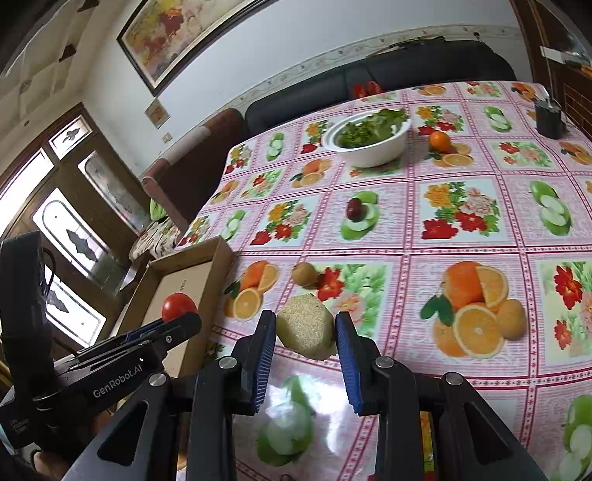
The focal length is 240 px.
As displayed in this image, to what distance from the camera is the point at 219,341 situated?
0.253 m

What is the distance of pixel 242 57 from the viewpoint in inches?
55.54

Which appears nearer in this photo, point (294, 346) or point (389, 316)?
point (294, 346)

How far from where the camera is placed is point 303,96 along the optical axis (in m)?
1.358

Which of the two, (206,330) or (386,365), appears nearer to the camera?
(386,365)

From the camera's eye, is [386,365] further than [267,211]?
No

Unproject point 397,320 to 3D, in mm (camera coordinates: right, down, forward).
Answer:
(84, 66, 178)

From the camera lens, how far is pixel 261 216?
1.339ft

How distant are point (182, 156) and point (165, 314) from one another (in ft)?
4.805

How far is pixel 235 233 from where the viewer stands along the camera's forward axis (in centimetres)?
41.0

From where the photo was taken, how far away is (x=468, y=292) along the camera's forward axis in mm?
159

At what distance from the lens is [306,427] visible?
145 mm

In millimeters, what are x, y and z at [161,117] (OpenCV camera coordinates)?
(-1460, -1357, 2048)

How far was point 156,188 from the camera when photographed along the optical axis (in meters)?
1.255

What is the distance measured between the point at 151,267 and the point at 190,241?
0.345 feet

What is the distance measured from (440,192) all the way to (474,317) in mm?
163

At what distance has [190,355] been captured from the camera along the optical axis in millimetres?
220

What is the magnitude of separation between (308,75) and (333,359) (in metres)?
1.795

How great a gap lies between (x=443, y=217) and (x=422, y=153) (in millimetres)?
148

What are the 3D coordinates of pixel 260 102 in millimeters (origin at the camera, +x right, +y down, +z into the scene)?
(-268, -1038, 1566)

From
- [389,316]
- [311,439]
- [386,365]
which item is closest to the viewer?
[386,365]

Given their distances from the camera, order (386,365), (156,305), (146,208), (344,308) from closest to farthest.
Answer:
1. (386,365)
2. (344,308)
3. (156,305)
4. (146,208)

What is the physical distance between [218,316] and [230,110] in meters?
1.956
